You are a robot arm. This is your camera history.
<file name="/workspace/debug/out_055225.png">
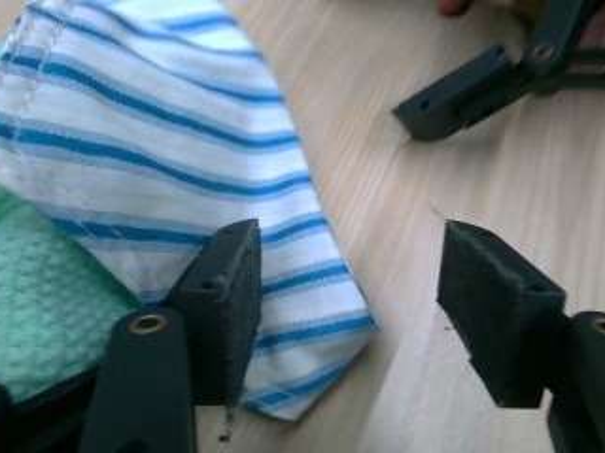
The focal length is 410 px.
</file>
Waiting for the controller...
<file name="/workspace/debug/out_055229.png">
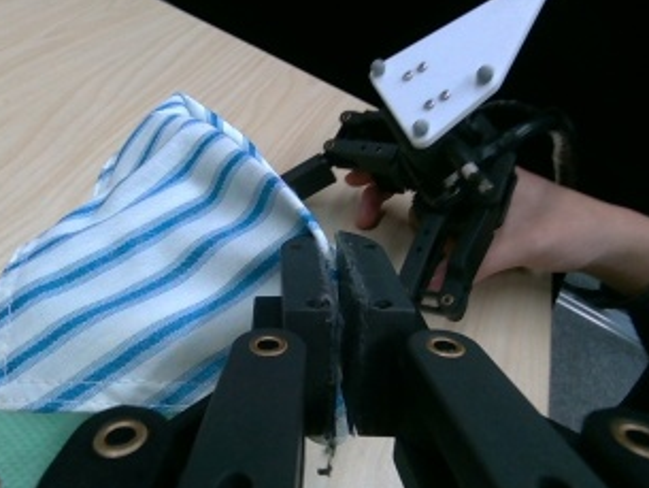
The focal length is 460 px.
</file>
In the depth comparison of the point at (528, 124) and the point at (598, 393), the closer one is the point at (528, 124).
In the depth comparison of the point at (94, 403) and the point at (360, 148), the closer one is the point at (94, 403).
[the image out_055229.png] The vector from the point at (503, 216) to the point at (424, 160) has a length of 0.051 m.
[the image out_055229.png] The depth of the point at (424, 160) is 0.240 m.
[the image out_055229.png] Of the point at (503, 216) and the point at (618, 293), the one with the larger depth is the point at (618, 293).
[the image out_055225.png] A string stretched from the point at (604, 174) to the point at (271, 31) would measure 0.154 m.
